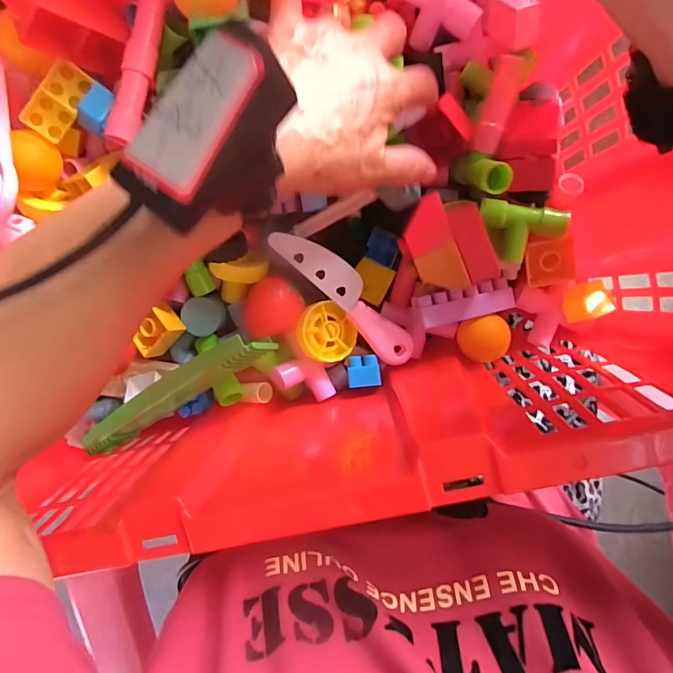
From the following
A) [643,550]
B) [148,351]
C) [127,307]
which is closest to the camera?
[127,307]

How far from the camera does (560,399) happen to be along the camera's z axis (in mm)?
247

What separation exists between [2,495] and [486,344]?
0.288m

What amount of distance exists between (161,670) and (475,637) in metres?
0.146

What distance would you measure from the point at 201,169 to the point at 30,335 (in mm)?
99

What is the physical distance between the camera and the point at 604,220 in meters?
0.299

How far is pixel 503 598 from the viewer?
0.753 ft

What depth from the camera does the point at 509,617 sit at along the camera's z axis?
0.727 feet

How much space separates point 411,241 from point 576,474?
16.0cm

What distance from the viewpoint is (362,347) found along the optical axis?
0.342 metres

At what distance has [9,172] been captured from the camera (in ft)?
0.865

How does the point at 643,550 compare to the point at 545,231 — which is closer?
the point at 545,231

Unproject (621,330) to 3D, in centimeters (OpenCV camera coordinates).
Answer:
(18.9, -0.4, 30.2)

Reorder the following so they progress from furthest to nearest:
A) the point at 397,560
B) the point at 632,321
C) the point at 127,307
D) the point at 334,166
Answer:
the point at 632,321, the point at 397,560, the point at 334,166, the point at 127,307

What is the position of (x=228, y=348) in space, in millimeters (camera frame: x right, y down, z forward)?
(-69, 8, 290)

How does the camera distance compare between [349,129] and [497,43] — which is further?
[497,43]

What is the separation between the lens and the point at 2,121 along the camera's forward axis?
26.8 cm

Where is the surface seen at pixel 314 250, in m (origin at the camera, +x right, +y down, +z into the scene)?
(-0.015, -0.061, 0.323)

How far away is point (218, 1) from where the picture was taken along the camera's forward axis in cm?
28.1

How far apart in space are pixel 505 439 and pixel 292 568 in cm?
13.5

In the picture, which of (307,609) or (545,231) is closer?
(307,609)

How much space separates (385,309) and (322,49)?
17.9 centimetres

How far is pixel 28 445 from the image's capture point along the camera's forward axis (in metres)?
0.199
